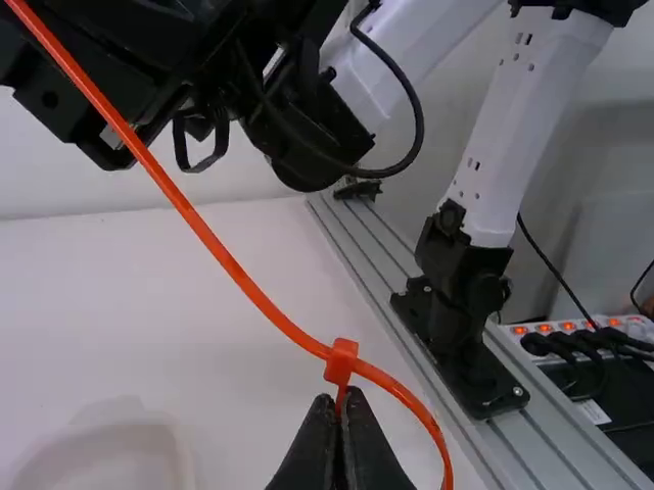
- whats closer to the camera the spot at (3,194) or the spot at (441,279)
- The spot at (441,279)
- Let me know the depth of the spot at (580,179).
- 1356 mm
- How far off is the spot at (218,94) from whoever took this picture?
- 209 mm
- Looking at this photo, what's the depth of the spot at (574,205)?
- 1415 mm
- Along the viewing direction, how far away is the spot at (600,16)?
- 293 mm
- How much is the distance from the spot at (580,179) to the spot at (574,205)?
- 104 mm
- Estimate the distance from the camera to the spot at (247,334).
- 509 mm
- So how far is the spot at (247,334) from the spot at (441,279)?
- 257 mm
